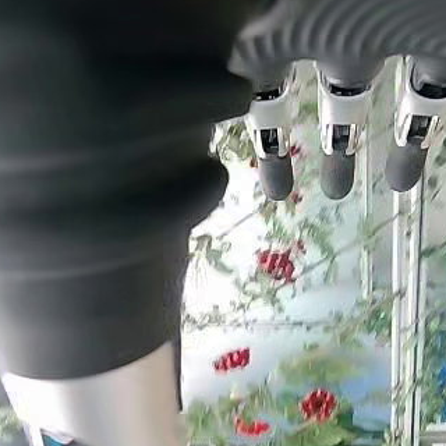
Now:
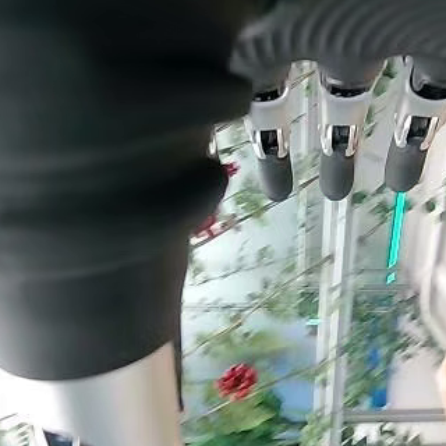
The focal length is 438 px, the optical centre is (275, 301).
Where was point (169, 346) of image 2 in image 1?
on the gripper
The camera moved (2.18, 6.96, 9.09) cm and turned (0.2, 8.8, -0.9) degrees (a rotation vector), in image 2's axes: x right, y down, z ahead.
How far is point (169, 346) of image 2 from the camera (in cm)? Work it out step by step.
Match in image 1: it moves with the camera, so can't triangulate
Estimated depth ≈ 8.1 cm
